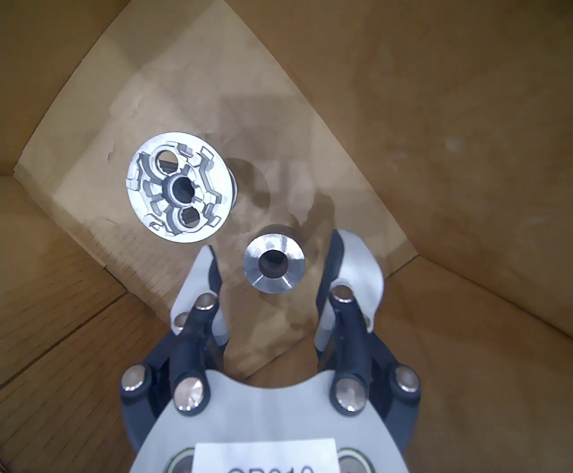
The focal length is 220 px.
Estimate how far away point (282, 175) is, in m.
0.171
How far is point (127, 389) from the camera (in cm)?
6.5
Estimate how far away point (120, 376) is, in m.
0.143
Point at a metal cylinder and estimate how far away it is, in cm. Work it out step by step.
Pixel: (181, 187)
Opposite edges: (139, 147), (220, 227)
Apparent size = sqrt((220 - 139)^2 + (227 - 147)^2) = 114 px
Real size: about 6.0 cm
Distance from the camera = focal length * real size / apparent size = 220 * 6.0 / 114 = 11.6 cm
